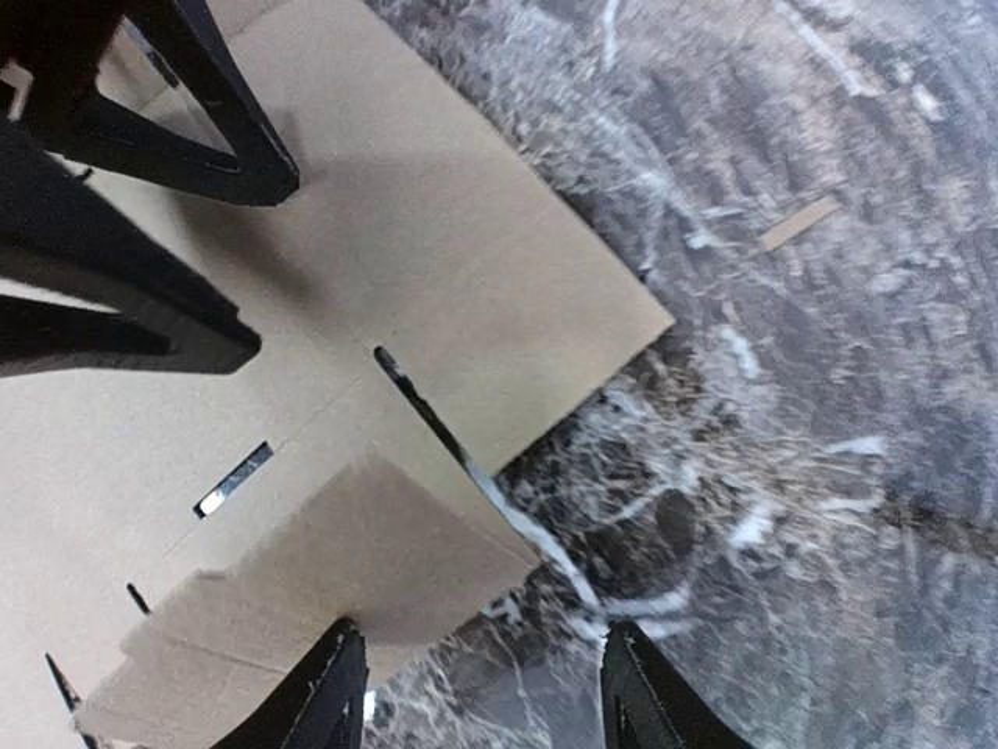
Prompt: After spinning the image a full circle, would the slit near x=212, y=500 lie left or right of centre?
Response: left

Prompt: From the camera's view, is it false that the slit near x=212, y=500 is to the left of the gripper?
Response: no

